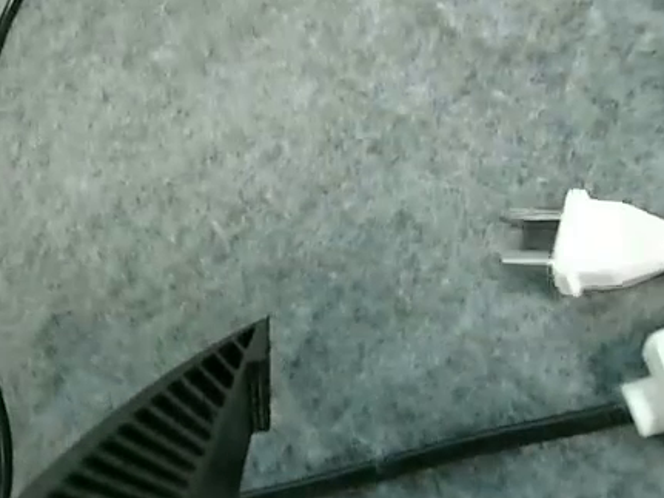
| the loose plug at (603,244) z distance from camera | 16.1 cm |
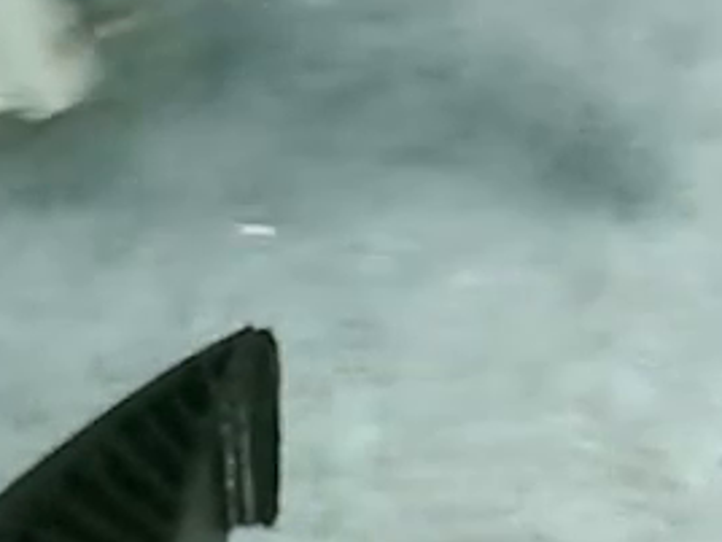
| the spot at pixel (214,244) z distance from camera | 14.0 cm |
